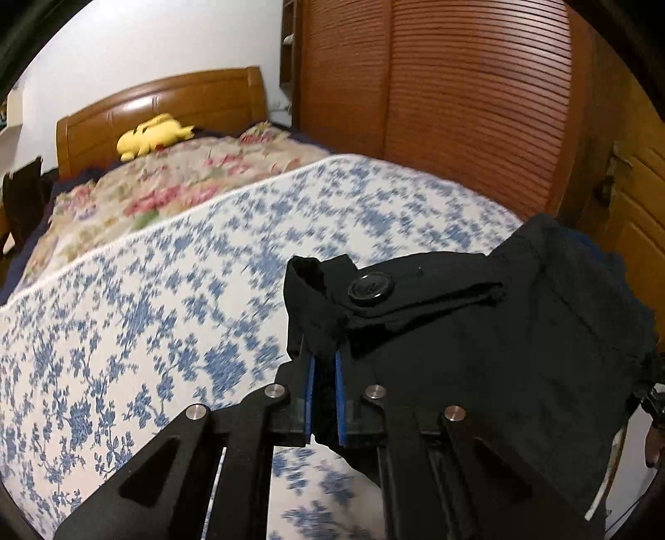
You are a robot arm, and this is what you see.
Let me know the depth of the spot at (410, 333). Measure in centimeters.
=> about 13.9 cm
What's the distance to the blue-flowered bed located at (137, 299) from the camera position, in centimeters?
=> about 31.4 cm
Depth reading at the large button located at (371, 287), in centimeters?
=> about 14.7 cm
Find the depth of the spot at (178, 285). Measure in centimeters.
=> about 33.8 cm
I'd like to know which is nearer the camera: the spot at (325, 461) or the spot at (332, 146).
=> the spot at (325, 461)
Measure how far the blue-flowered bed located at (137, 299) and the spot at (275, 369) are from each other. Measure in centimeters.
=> about 25.1 cm
